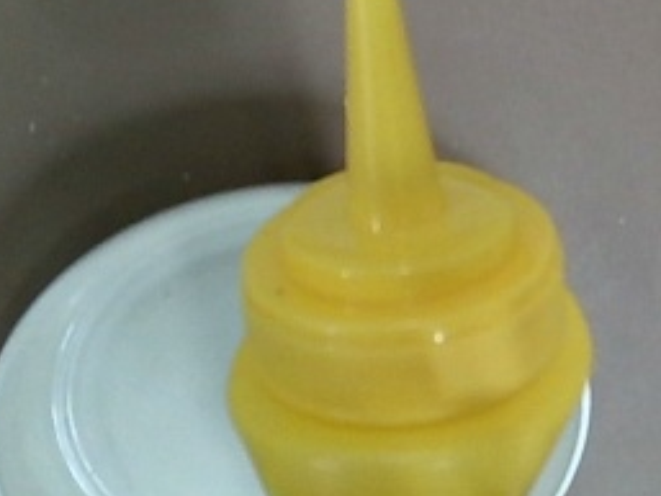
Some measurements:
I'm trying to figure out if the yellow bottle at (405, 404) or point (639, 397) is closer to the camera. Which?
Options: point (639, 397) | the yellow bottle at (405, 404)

the yellow bottle at (405, 404)

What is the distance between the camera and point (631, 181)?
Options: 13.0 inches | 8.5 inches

13.0 inches

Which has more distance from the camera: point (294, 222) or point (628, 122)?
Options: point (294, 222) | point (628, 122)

point (628, 122)

